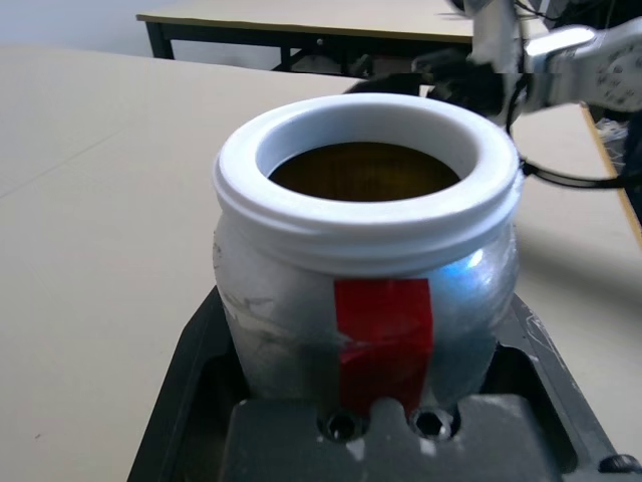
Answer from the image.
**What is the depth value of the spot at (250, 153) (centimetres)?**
Looks like 7.3 centimetres.

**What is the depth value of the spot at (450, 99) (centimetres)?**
Looks like 29.6 centimetres.

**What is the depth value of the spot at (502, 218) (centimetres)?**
Looks like 6.4 centimetres.

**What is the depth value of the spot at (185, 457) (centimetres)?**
Looks like 6.5 centimetres.

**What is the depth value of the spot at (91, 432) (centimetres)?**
Looks like 19.1 centimetres.

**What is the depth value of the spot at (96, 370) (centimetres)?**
Looks like 21.7 centimetres.

